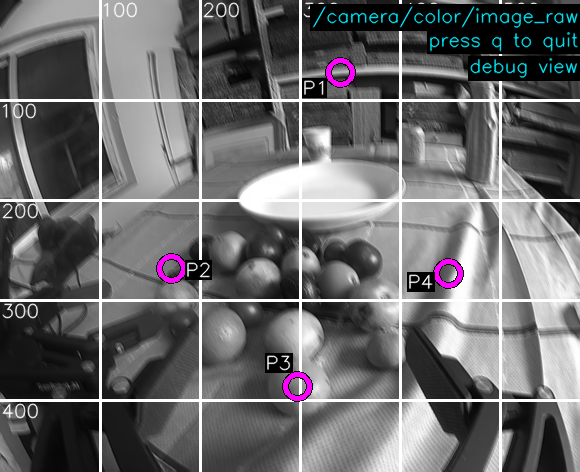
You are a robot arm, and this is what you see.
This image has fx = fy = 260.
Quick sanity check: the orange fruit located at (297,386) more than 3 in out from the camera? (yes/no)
Yes
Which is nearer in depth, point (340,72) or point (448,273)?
point (448,273)
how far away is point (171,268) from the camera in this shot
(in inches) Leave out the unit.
13
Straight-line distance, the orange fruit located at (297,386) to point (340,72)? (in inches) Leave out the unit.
58
